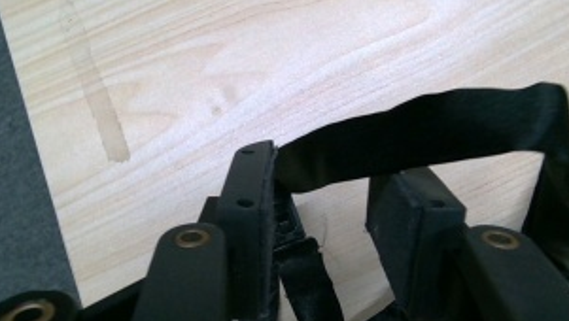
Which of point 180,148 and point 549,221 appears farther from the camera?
point 180,148

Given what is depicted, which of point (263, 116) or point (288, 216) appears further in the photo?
point (263, 116)

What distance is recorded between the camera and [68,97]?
0.599 ft

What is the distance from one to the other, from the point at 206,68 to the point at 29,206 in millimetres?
932

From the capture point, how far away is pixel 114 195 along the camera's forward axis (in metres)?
0.167

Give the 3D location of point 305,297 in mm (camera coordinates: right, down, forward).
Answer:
(7, 44, 130)

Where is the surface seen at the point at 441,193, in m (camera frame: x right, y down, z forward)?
(0.034, 0.007, 0.087)

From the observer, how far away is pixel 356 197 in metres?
0.156

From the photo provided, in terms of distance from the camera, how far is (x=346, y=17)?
0.178 meters

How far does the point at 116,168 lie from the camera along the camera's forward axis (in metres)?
0.170

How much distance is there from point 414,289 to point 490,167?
90mm

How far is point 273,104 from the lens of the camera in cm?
17.0

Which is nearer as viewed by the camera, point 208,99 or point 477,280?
point 477,280

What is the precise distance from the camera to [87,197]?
0.552ft

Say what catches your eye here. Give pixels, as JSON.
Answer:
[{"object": "black strap", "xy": [422, 129]}]

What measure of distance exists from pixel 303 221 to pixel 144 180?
6.7 cm

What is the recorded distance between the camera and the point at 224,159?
6.54 inches

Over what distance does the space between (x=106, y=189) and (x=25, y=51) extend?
81mm
